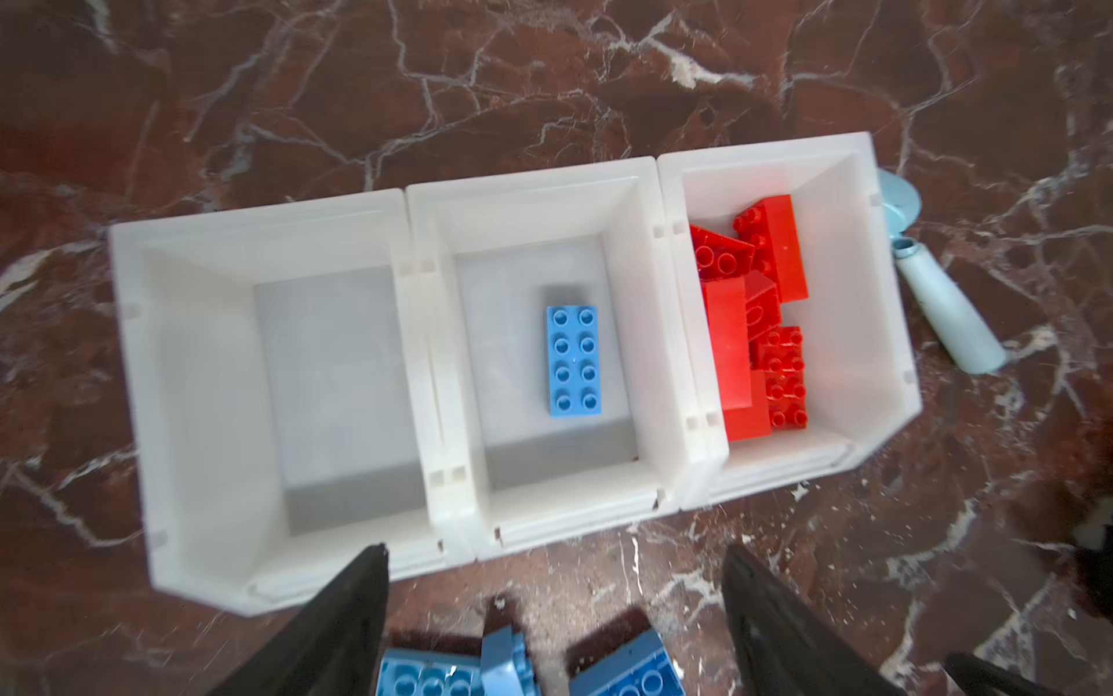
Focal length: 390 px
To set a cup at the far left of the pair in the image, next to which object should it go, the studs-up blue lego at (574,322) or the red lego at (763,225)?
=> The studs-up blue lego.
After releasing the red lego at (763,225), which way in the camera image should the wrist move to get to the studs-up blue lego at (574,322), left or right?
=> Left.
